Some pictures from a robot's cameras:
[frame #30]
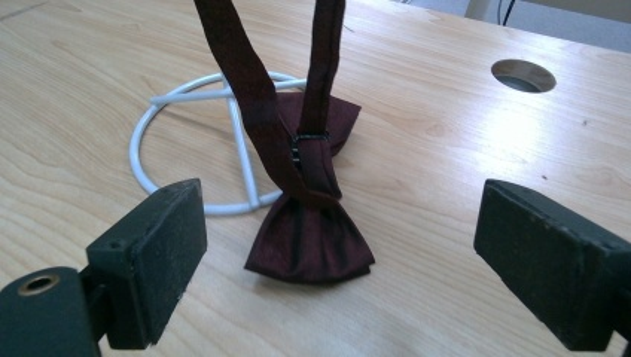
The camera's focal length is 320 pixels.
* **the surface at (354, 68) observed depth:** 26.3 centimeters
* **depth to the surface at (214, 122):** 21.9 centimeters
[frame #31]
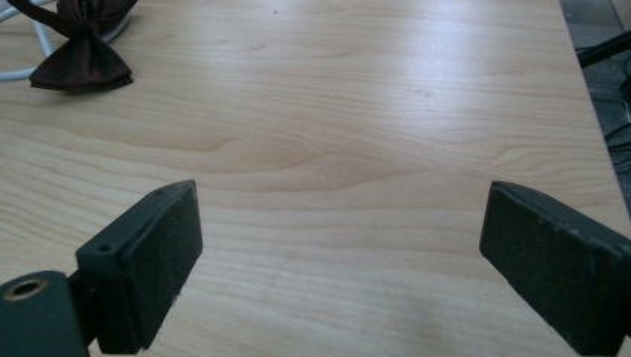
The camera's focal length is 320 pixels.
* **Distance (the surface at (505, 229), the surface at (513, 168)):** 9.7 centimeters
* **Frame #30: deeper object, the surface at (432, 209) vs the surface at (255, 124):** The surface at (432, 209)
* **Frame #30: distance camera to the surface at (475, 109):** 23.4 centimeters
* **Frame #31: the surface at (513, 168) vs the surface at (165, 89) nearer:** The surface at (513, 168)
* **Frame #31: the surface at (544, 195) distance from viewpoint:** 8.4 centimeters
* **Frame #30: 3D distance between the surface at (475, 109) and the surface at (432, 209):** 10.0 centimeters
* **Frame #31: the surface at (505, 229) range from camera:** 8.6 centimeters
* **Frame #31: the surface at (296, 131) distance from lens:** 19.1 centimeters
